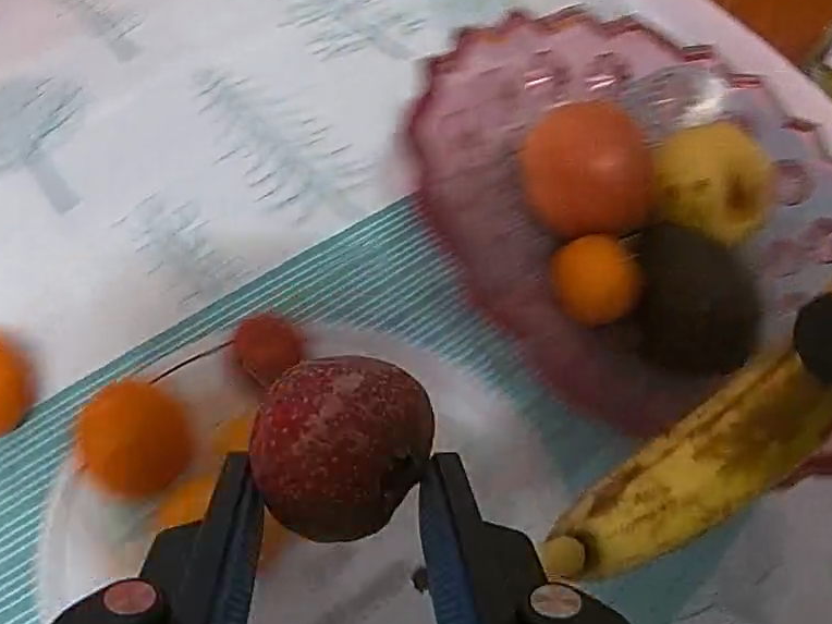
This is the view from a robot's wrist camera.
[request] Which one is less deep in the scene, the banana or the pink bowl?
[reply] banana
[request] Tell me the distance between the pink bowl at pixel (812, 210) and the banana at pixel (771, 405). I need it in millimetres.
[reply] 256
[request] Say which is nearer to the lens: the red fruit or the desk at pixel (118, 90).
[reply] red fruit
